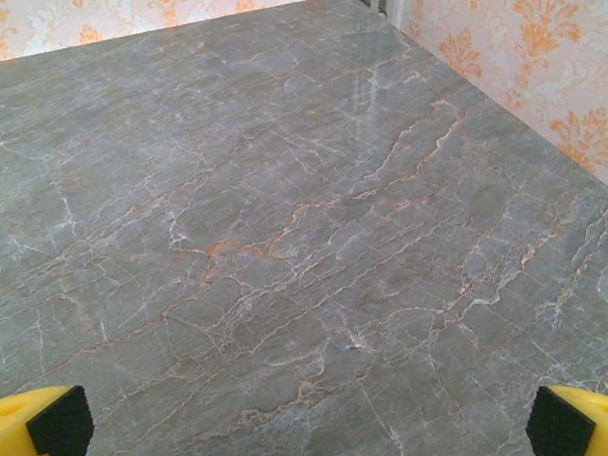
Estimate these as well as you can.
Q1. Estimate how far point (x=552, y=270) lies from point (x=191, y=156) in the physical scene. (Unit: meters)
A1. 0.202 m or so.

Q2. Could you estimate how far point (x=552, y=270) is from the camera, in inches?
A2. Its depth is about 8.1 in.

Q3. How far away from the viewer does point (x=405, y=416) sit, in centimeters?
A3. Looks like 16.1 cm.

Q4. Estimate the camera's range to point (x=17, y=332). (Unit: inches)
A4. Estimated at 7.5 in.

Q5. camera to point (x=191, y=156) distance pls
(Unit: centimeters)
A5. Point (x=191, y=156) sits about 26.9 cm away.

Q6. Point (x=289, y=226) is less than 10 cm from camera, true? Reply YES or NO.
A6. NO.

